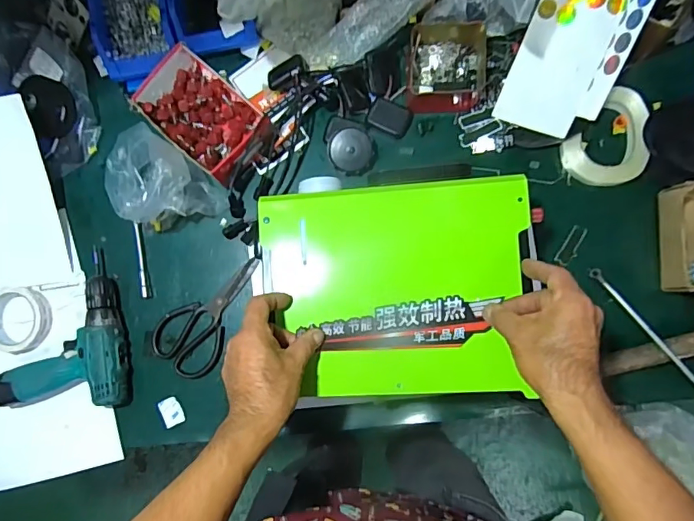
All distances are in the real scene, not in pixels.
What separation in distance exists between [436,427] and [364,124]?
0.84m

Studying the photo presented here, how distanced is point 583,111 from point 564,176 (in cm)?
8.2

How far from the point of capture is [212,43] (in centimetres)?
71.6

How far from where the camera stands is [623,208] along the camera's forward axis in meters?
0.68

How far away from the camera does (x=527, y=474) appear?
1348mm

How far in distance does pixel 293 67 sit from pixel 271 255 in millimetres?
302

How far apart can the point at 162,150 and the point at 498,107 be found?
1.506ft

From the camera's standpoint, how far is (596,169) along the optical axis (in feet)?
2.24

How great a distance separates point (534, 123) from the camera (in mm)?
688

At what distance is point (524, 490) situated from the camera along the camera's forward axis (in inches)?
52.66

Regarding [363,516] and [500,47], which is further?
[500,47]

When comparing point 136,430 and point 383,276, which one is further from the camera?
point 136,430

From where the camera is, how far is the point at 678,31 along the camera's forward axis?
0.70 meters

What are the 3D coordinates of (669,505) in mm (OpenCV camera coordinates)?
(230, 177, 360)

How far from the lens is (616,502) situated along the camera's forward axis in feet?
1.24

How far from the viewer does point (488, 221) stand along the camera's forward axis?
55.8cm

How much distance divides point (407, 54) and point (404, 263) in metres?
0.32

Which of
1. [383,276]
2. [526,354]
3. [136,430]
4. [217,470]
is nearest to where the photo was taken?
[217,470]

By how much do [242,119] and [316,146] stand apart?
11.5 centimetres

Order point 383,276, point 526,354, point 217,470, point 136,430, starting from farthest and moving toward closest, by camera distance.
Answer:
1. point 136,430
2. point 383,276
3. point 526,354
4. point 217,470

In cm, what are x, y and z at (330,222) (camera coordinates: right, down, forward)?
(-2.1, -4.3, 58.0)

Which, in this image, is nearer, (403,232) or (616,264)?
(403,232)

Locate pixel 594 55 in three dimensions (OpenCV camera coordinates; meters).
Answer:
(0.308, -0.255, 0.663)
